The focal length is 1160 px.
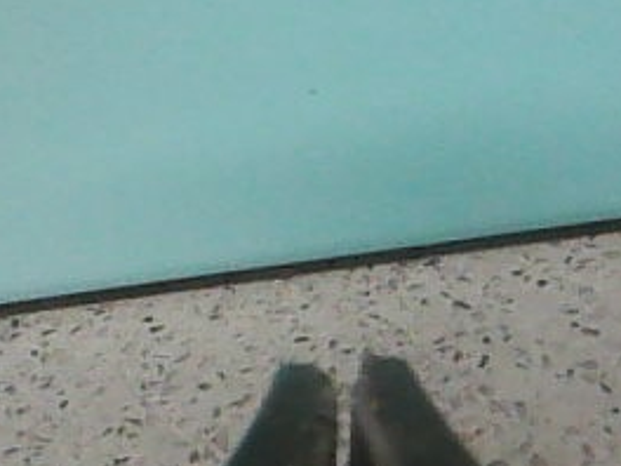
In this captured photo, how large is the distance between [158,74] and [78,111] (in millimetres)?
15

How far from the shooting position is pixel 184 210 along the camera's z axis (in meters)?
0.20

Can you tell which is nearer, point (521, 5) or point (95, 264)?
point (521, 5)

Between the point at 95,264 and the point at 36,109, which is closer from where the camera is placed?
the point at 36,109

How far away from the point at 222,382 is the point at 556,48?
7.6 cm

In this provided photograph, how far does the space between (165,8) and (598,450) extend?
0.09m

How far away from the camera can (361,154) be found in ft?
0.62

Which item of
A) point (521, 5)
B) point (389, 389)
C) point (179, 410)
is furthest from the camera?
point (179, 410)

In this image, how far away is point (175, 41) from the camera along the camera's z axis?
0.566ft

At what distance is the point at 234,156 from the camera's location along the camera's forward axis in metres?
0.19

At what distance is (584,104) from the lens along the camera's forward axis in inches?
7.15

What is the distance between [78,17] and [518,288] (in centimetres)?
8.5

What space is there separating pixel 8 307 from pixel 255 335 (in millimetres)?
50

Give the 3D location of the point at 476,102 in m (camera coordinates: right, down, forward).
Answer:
(0.026, -0.021, 0.181)

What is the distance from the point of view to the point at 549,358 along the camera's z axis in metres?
0.18

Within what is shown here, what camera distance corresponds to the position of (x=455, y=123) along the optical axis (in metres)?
0.18

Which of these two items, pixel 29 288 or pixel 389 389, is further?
pixel 29 288

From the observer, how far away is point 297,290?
0.21 metres

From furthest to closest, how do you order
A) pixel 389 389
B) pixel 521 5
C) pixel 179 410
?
pixel 179 410 > pixel 521 5 > pixel 389 389

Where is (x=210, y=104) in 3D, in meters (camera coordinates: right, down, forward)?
(-0.016, -0.020, 0.180)

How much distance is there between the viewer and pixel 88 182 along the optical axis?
0.19 metres

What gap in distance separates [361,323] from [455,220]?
0.94 inches

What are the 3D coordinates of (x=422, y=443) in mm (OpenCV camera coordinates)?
(9, 17, 94)
